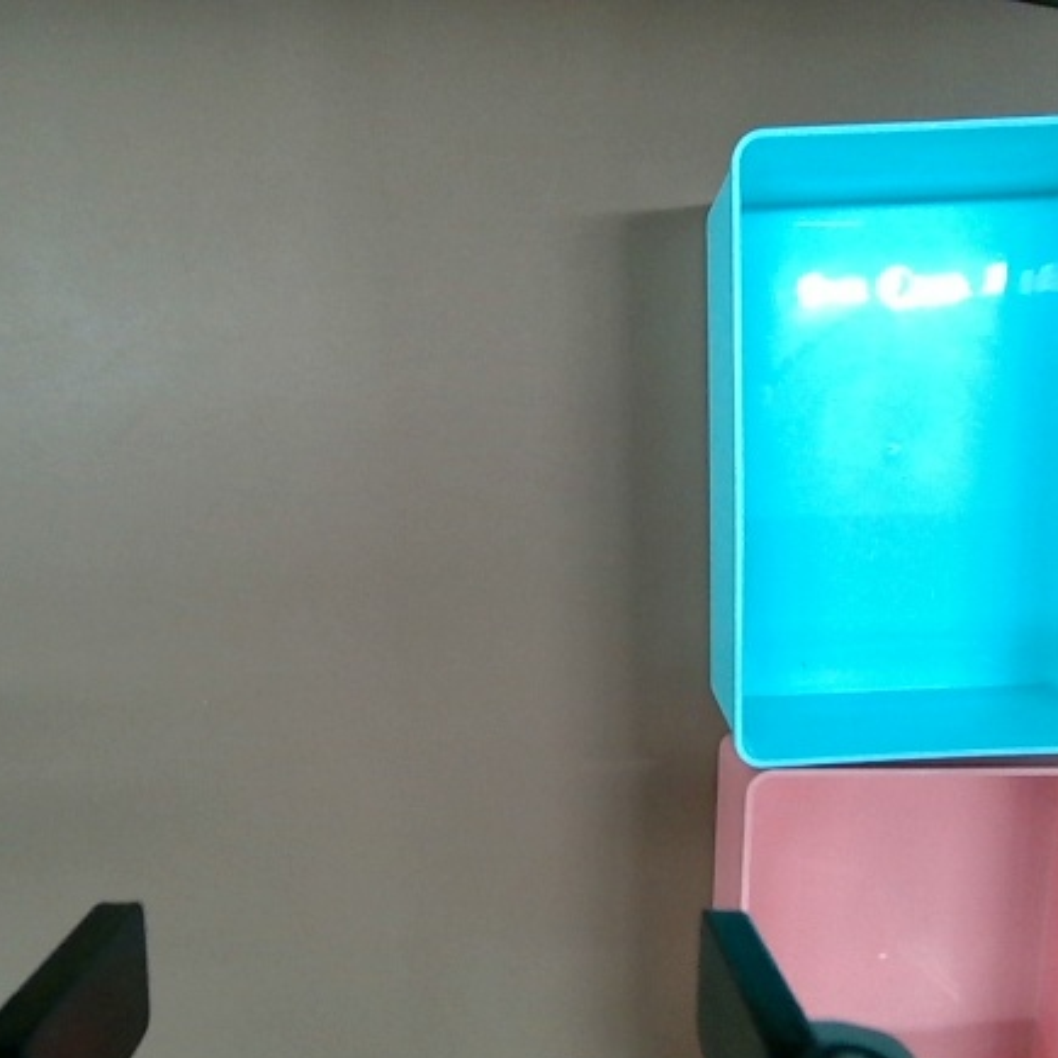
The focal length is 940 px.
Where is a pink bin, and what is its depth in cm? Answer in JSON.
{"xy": [976, 913], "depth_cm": 60.9}
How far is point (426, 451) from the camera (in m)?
0.570
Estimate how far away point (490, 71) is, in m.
0.537
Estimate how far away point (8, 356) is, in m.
0.563
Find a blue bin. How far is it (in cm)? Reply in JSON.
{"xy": [964, 310], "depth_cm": 55.5}
